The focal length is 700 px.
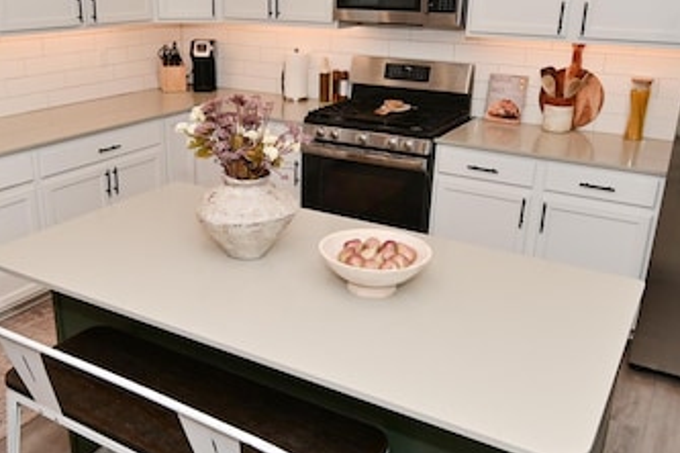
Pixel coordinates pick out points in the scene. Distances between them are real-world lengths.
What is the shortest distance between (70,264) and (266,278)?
0.61 metres

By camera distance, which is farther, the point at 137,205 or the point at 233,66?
the point at 233,66

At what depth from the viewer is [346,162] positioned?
146 inches

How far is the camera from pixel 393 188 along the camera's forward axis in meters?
3.64

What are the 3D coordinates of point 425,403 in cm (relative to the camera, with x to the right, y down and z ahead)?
(17, 36, 146)

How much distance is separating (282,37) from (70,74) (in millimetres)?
1350

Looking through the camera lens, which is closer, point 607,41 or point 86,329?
point 86,329

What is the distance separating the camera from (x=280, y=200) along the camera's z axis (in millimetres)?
2076

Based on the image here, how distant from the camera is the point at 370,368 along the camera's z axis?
1.58m

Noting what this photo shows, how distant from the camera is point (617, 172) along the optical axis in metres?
3.18

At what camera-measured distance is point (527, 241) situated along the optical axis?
347cm

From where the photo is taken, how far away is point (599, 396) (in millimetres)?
1510

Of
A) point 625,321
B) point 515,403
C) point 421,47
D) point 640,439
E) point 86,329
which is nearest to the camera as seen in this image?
point 515,403

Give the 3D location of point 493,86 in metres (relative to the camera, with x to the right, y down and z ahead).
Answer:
(0.84, -0.78, 3.93)

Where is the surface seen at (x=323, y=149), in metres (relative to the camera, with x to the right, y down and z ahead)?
(-0.10, -0.41, 3.76)

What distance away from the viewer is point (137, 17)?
160 inches

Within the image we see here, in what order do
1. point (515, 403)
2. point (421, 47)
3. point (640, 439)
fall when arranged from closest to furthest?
1. point (515, 403)
2. point (640, 439)
3. point (421, 47)

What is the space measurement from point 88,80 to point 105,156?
755 millimetres

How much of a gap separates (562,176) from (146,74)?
2834 mm

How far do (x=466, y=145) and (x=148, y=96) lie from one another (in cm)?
222

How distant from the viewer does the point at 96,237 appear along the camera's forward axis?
7.49 ft

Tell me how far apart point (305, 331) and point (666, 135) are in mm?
2614

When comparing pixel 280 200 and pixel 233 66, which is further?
pixel 233 66
